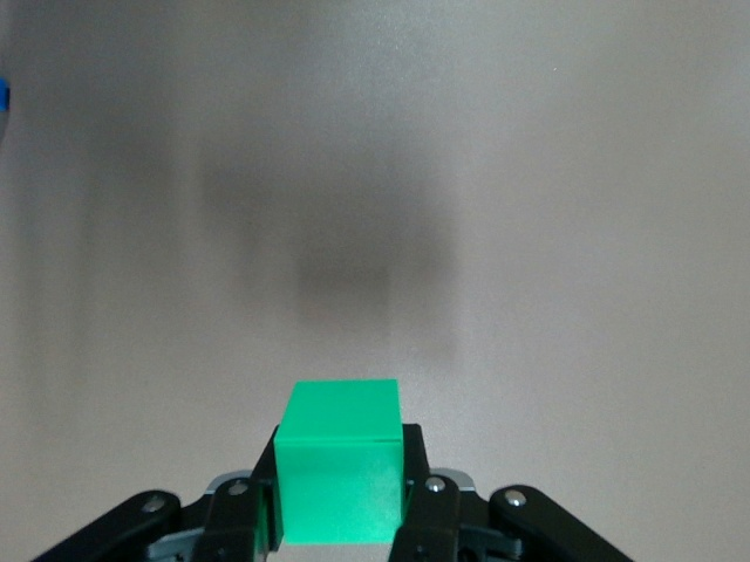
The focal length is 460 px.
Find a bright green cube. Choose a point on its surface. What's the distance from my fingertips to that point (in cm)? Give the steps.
Where the fingertips would meet: pixel (348, 447), depth: about 16.4 cm
Bright green cube: pixel (340, 436), depth: about 12.4 cm
Ahead = object depth - fingertip depth = 12.4 - 16.4 = -4.0 cm
Right of the fingertips: about 0.1 cm
Down from the fingertips: about -1.8 cm
Distance = sqrt(ahead^2 + right^2 + down^2) = sqrt((-4.0)^2 + 0.1^2 + (-1.8)^2) = 4.4 cm
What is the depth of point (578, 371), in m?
0.258
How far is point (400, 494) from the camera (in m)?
0.123
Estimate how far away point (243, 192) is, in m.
0.258
